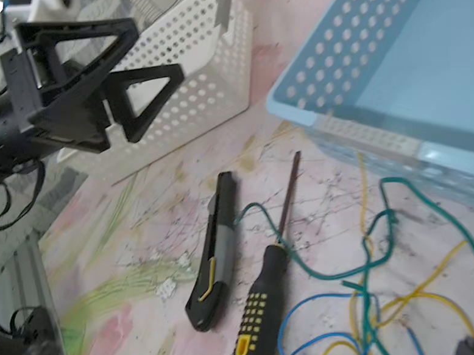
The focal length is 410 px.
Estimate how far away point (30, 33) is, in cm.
28.3
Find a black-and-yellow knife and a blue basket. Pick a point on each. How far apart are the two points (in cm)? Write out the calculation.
Black-and-yellow knife: pixel (209, 292), depth ≈ 33.8 cm
Blue basket: pixel (473, 66), depth ≈ 32.5 cm
Offset in the image plane ≈ 27.2 cm
Depth offset = 33.8 − 32.5 = 1.3 cm
Total distance = √(offset in the image plane² + depth offset²) = √(27.2² + 1.3²) = 27.2 cm
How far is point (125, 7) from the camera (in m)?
0.72
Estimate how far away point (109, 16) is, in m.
0.71
